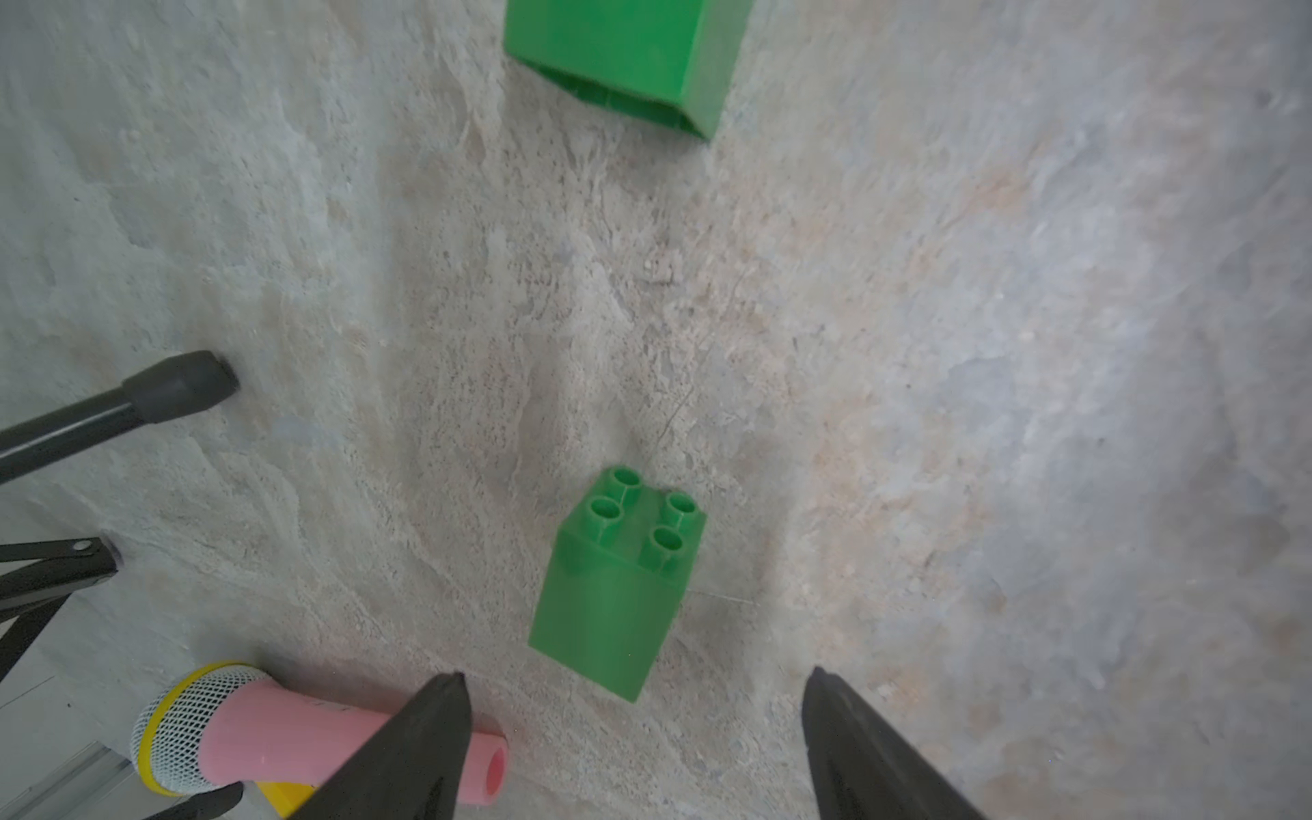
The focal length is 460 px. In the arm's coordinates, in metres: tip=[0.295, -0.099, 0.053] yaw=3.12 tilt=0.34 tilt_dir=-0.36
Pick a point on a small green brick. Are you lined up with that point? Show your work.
Small green brick: pixel (631, 536)
Going straight down, the gripper lands at: (684, 563)
Offset right in the picture ≈ -0.008 m
Offset up in the picture ≈ 0.020 m
Picture right, in the arm's axes = (cos(yaw), sin(yaw)) = (cos(3.12), sin(3.12)) = (-1.000, 0.022)
Picture up, in the arm's axes = (-sin(yaw), cos(yaw)) = (-0.022, -1.000)
Move = offset right × picture right + offset up × picture up = -0.008 × (-1.000, 0.022) + 0.020 × (-0.022, -1.000) = (0.008, -0.020) m
Target = tip + move = (0.295, -0.099) + (0.008, -0.020) = (0.303, -0.119) m
Distance to move = √(0.008² + (-0.020)²) = 0.022 m
Lined up (within 0.02 m)? 0.022 ≥ 0.02, so no
